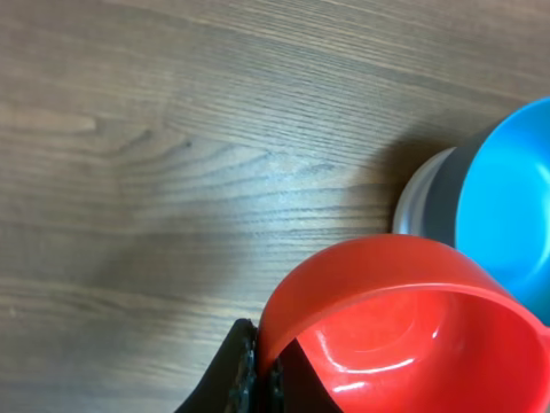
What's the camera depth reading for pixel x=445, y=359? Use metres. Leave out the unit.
0.098

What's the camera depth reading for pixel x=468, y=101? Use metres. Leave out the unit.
0.337

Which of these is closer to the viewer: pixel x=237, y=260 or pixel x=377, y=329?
pixel x=377, y=329

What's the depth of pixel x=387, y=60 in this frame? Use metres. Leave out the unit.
0.320

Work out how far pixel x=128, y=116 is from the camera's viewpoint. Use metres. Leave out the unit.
0.273

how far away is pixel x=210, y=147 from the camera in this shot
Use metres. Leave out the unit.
0.286

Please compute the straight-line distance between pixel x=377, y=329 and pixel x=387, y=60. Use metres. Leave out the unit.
0.280

